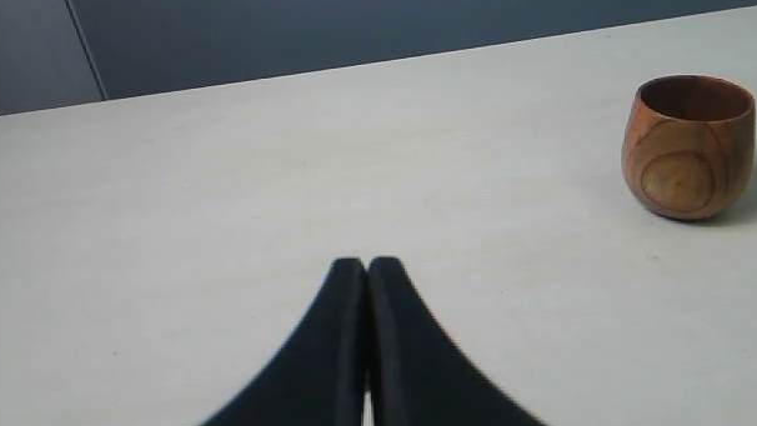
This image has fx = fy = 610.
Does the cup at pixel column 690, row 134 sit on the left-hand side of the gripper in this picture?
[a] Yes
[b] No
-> b
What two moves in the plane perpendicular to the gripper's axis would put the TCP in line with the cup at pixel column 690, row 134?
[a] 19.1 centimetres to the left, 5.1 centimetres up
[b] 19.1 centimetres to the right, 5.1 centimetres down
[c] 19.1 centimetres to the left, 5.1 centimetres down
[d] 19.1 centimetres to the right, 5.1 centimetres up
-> b
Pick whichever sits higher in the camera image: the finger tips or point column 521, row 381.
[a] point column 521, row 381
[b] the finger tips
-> b
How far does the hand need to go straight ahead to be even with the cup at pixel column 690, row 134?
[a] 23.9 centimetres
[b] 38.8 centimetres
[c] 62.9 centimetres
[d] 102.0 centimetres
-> a
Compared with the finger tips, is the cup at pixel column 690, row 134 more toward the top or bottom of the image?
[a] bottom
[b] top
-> b
